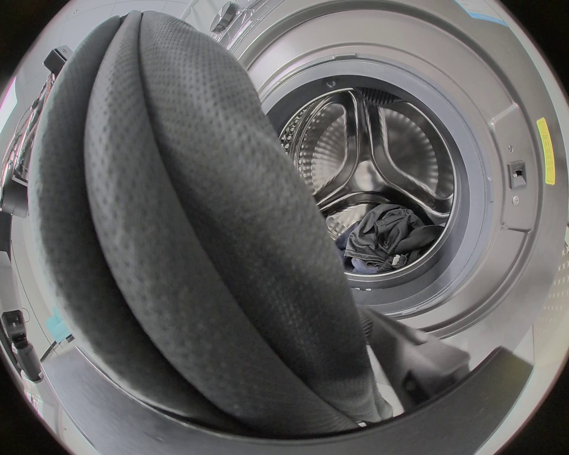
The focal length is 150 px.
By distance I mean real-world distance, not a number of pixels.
distance between the spot at [415, 246] and the spot at [413, 270]:
0.053 metres
the spot at [402, 253] distance from the drum near [385, 237]:
0.045 metres
